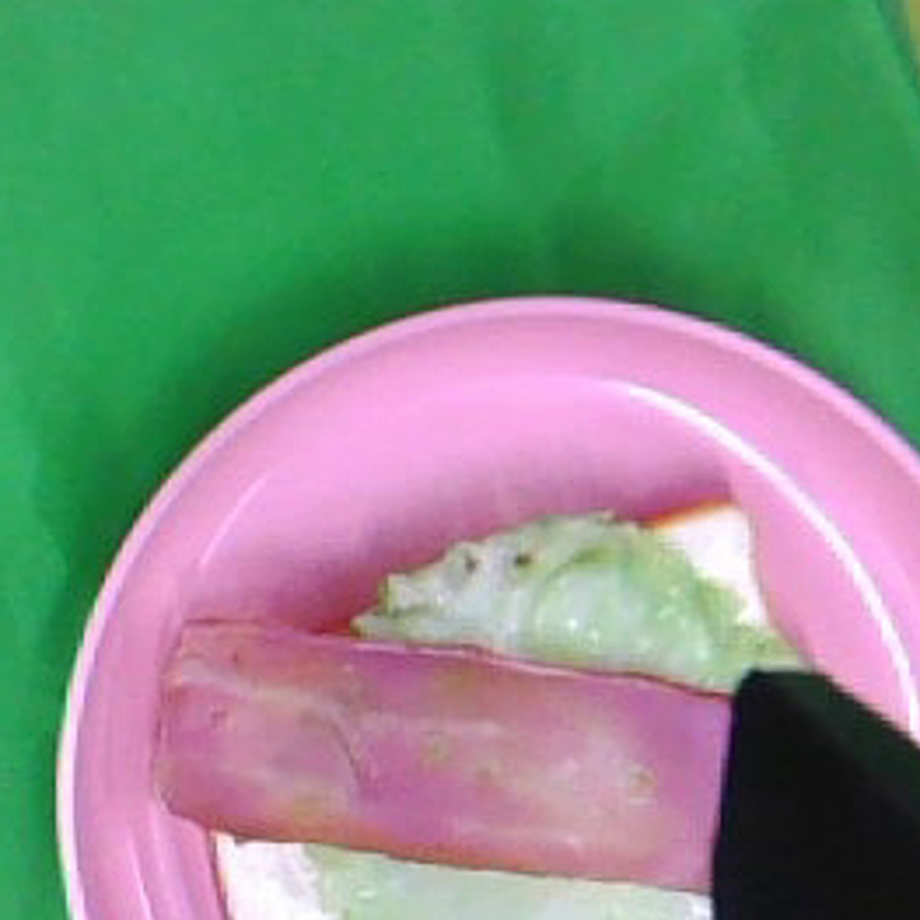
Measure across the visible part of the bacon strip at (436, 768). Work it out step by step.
Real size ≈ 4.3 cm
Endpoints: (425, 858), (452, 653)
Size in pixels = √((452 - 425)² + (858 - 653)²) = 207 px
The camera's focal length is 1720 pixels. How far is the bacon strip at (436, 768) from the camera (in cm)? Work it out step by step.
Distance from the camera = focal length · real size / size in pixels = 1720 · 4.3 / 207 = 35.7 cm
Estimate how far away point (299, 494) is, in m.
0.39
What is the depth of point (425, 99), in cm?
40.8
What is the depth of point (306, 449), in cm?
38.4
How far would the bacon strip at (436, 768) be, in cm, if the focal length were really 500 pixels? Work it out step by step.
Distance from the camera = focal length · real size / size in pixels = 500 · 4.3 / 207 = 10.4 cm
